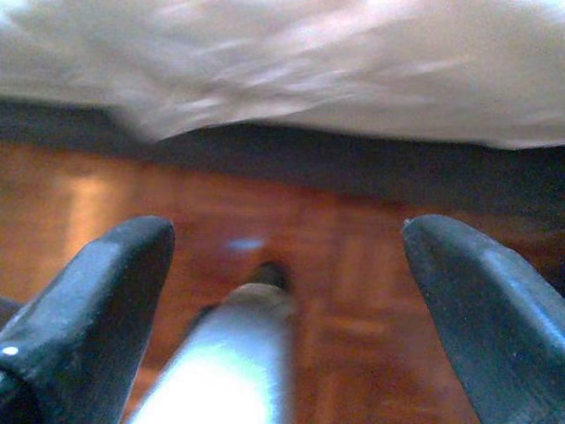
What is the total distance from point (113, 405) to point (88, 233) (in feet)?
2.569

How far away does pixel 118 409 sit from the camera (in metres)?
0.071

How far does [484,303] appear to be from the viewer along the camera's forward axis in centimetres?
6.8

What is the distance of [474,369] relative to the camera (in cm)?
7.2

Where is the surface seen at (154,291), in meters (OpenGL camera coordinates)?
(-0.031, -0.020, -0.086)

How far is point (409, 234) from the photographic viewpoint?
0.099 metres

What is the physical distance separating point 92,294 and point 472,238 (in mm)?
76

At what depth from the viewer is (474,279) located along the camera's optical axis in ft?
0.233

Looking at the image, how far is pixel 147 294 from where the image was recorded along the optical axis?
8.1cm

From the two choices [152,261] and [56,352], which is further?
[152,261]

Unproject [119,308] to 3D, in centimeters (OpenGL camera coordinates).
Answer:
(-3.1, -1.9, -6.7)

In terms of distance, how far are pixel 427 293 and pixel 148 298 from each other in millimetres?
69

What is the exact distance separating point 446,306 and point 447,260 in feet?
0.035

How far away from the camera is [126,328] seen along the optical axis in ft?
0.232

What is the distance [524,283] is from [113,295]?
74 mm

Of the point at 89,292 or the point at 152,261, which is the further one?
the point at 152,261

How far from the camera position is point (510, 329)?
0.062 meters

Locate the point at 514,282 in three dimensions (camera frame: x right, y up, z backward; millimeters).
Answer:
(42, -13, -63)

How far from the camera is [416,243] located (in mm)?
96
